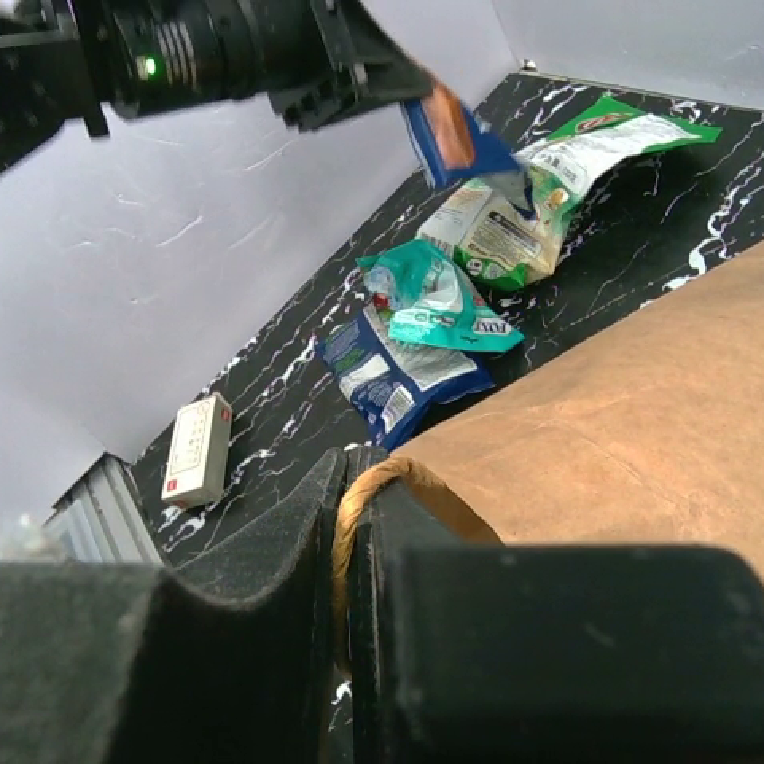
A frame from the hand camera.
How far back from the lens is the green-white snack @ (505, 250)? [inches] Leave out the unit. 23.3
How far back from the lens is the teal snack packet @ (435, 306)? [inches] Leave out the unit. 20.7
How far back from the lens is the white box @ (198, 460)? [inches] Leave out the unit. 25.5
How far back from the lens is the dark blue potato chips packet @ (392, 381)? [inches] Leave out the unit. 22.5
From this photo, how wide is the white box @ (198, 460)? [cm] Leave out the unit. 6.2
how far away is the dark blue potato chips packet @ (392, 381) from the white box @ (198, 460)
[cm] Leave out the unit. 22.9
